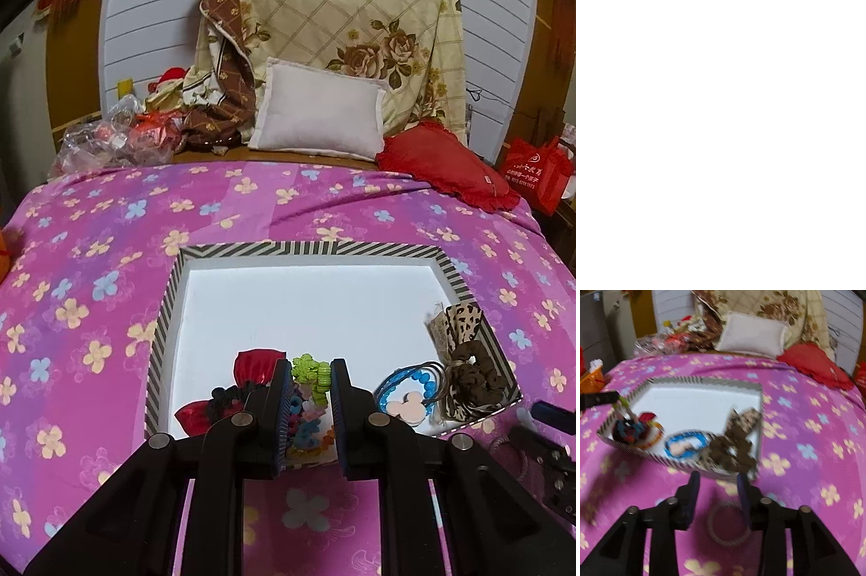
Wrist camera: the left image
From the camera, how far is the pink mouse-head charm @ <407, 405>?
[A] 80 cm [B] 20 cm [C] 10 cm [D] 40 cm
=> [B] 20 cm
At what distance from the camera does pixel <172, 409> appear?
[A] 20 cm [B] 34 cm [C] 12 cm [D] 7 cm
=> [A] 20 cm
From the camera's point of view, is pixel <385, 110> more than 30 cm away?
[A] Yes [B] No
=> [A] Yes
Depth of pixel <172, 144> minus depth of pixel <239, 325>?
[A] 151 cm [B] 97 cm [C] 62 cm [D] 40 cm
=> [D] 40 cm
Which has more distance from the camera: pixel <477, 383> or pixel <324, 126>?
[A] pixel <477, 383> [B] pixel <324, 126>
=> [B] pixel <324, 126>
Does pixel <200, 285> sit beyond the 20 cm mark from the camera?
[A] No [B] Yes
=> [B] Yes
